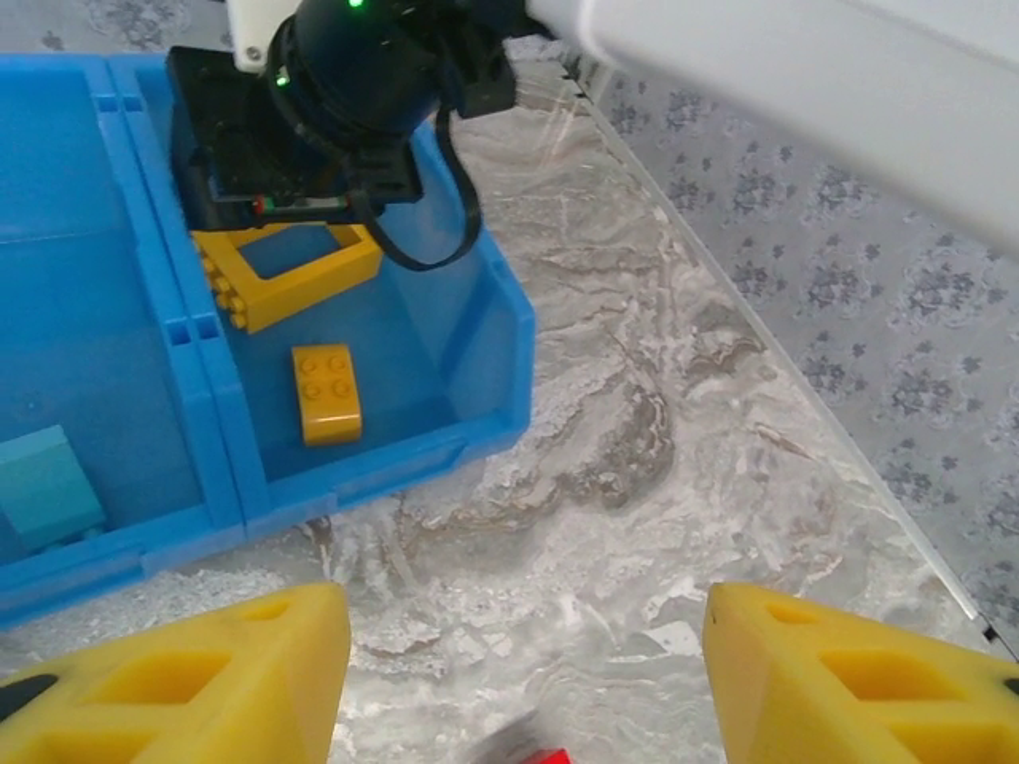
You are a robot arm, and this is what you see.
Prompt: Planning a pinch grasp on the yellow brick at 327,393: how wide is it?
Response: About 3.2 cm.

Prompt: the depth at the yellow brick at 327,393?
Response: About 35.4 cm.

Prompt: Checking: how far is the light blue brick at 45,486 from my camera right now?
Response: About 27.1 cm.

